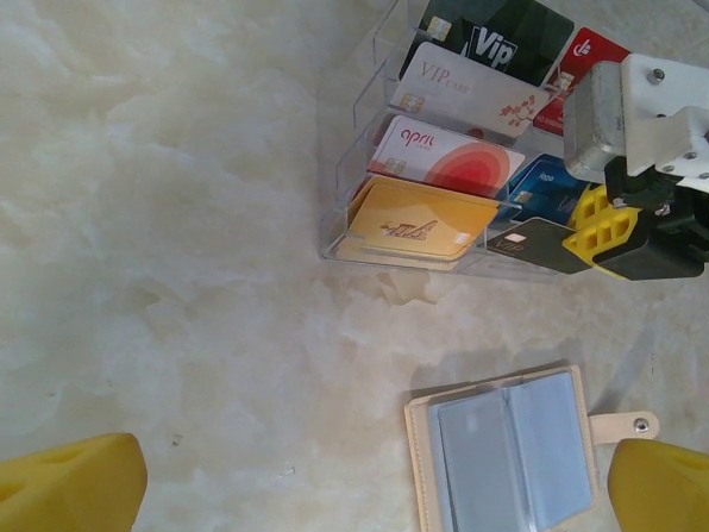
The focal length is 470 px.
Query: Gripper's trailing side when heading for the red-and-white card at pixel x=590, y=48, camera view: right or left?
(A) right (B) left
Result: B
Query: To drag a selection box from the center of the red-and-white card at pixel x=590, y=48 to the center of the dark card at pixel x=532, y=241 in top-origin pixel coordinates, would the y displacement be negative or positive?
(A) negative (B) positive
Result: B
